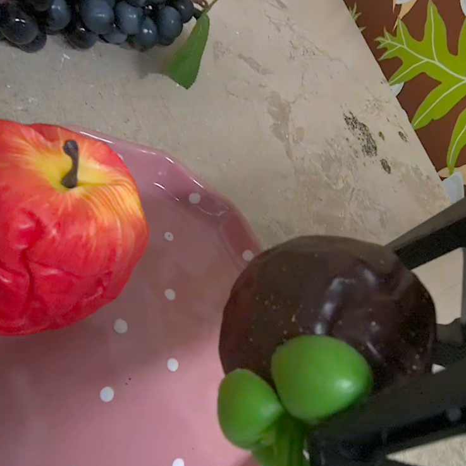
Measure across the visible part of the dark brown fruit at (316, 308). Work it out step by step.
Real size ≈ 5.8 cm
Edges: (227, 300), (436, 320)
Size in the image = √((436 - 227)² + (320 - 300)²) = 210 px
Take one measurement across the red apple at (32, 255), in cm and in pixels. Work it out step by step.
Real size ≈ 7.3 cm
Edges: (24, 335), (47, 125)
Size in the image = √((47 - 24)² + (335 - 125)²) = 211 px
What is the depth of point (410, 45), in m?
0.666
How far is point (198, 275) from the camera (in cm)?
24.8
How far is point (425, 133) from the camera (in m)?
0.675
